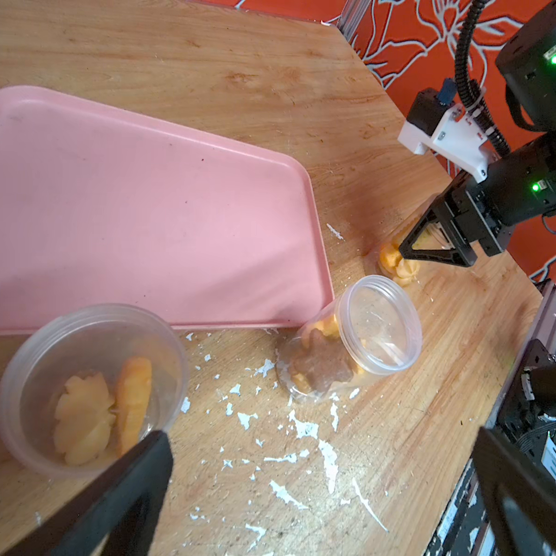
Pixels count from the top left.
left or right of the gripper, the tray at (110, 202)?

The side of the gripper that the tray at (110, 202) is on is the left.

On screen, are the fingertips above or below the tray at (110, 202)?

The fingertips appear below the tray at (110, 202) in the photo.

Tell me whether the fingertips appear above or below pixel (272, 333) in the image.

In the image, the fingertips are below pixel (272, 333).

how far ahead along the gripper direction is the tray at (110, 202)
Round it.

The forward offset of the tray at (110, 202) from the gripper's fingertips along the approach axis is 9 in.

